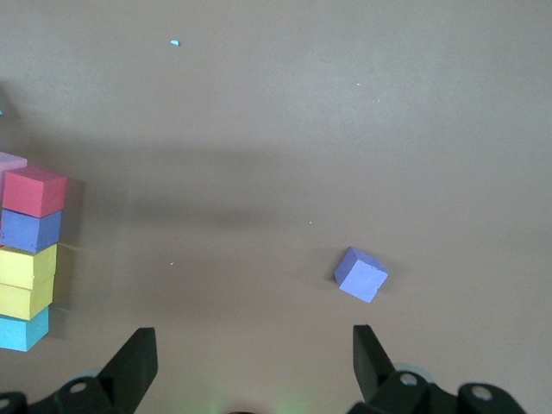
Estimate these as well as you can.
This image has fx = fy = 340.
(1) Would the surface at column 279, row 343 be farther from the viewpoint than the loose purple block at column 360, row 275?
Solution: yes
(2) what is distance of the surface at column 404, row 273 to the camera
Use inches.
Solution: Depth: 23 inches.
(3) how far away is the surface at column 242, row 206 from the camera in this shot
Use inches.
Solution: Estimated at 22 inches.
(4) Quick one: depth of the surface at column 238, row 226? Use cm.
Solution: Its depth is about 58 centimetres.
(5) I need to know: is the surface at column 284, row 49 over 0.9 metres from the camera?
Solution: no
